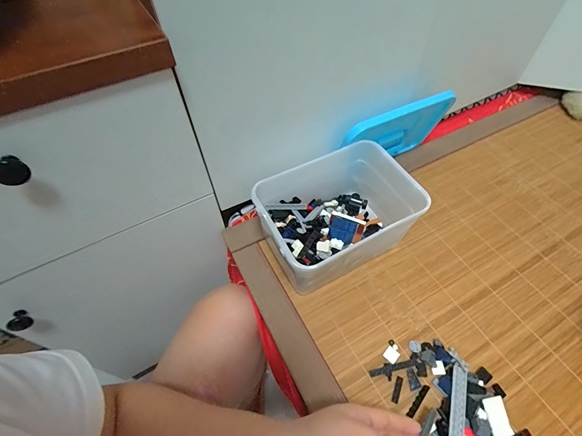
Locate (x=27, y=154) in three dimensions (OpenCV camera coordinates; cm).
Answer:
(-26.4, -6.4, 31.3)

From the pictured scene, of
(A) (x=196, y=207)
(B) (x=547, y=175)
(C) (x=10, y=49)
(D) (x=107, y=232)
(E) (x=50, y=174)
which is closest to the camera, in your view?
(C) (x=10, y=49)

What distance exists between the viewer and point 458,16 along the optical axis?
1.578 ft

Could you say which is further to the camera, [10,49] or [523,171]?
[523,171]

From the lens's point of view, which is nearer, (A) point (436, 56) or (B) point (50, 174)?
(B) point (50, 174)

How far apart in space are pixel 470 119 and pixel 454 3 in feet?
1.03

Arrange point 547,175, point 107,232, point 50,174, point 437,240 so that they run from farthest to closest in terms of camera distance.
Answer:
1. point 547,175
2. point 437,240
3. point 107,232
4. point 50,174

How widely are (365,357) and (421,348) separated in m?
0.08

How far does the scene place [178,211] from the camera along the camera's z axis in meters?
0.46

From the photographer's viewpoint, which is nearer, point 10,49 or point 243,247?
point 10,49

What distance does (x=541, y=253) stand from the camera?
508 mm

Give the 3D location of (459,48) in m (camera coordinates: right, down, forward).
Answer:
(0.290, -0.292, 0.537)

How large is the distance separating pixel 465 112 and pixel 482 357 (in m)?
0.54

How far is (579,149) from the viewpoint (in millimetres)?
656

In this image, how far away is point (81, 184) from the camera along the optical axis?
0.37 meters

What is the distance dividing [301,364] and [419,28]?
0.51 meters

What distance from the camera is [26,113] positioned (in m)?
0.29

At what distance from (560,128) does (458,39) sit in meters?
0.38

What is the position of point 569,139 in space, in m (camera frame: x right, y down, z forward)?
(0.600, -0.168, 0.672)

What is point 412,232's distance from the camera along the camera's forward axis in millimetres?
536

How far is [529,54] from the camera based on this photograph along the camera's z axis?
0.68 metres

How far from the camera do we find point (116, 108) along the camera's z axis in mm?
328

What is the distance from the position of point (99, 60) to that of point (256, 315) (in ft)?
1.23
